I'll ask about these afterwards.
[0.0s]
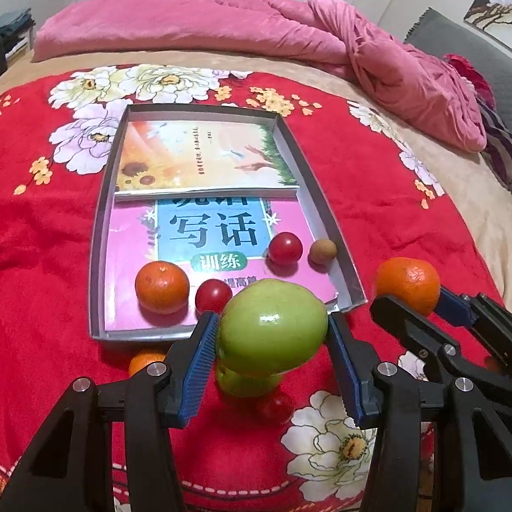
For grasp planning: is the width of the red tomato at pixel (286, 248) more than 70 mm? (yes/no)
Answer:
No.
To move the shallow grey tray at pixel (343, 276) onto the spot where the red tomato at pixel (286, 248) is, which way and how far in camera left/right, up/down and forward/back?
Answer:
Left: 57 mm / up: 27 mm / back: 14 mm.
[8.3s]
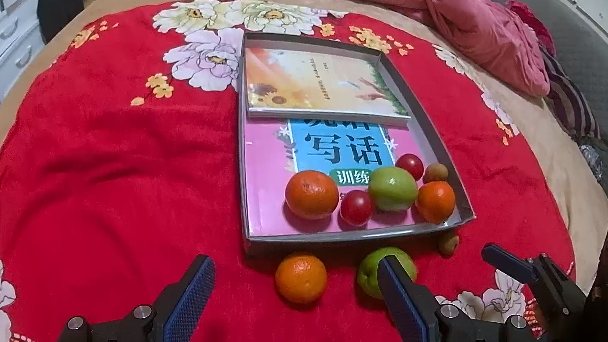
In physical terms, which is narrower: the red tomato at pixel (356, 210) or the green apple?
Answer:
The red tomato.
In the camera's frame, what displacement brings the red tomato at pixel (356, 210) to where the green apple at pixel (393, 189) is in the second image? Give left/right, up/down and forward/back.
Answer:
Right: 34 mm / up: 17 mm / forward: 6 mm.
